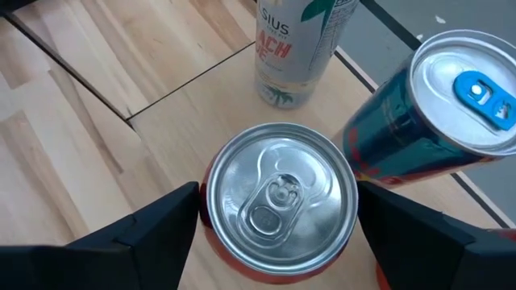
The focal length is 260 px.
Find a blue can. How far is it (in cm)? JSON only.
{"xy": [439, 121], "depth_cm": 9.4}
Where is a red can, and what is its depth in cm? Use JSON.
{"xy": [277, 193], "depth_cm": 9.7}
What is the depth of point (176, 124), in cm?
23.2
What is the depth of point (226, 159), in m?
0.098
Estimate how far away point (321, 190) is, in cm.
9.9
